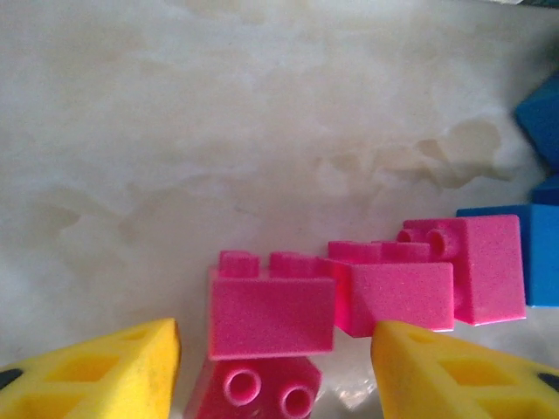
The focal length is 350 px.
**Question:** From the camera, which is not to the left of the other, the stray magenta brick at <387, 279> or the blue lego at <538, 218>?
**Answer:** The blue lego

**Question:** To centre the stray magenta brick at <387, 279> in the photo, should the camera be panned right or left?
**Answer:** Right

**Question:** A curtain is raised over the photo from its bottom edge. Which of the blue lego at <538, 218> or the pink lego at <274, 312> gets covered first?
**Answer:** The pink lego

**Question:** For a person standing opposite the camera and facing it, which side of the pink lego at <274, 312> is the blue lego at <538, 218> on from their point of view, right or left?
**Answer:** Left

**Question:** If a waterline drawn on the image rose steadily from its bottom edge, which of the blue lego at <538, 218> or the pink lego at <274, 312> would it reach first?
**Answer:** The pink lego

